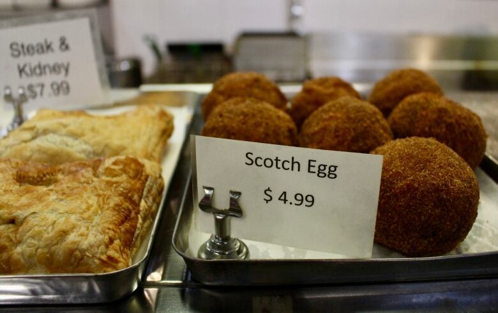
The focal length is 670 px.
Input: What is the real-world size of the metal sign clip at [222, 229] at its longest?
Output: 4.4 centimetres
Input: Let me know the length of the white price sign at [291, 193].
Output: 10.9 centimetres
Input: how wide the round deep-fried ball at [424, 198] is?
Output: 7.1 centimetres
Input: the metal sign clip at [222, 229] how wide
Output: 3.1 centimetres
